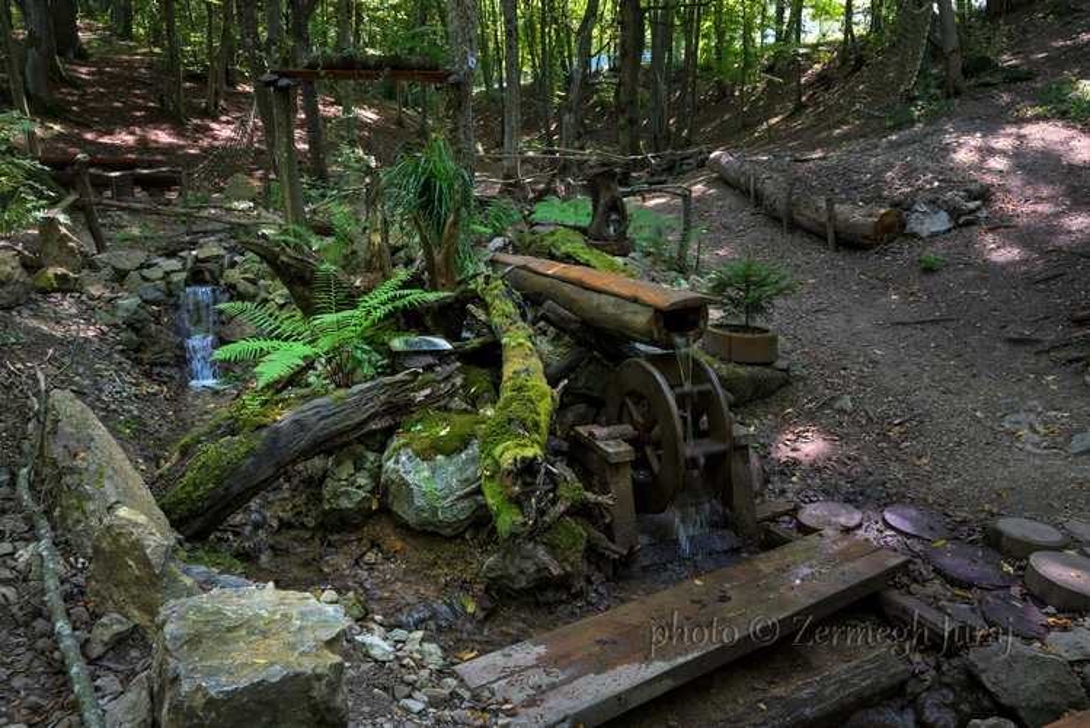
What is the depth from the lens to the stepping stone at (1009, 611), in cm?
359.4
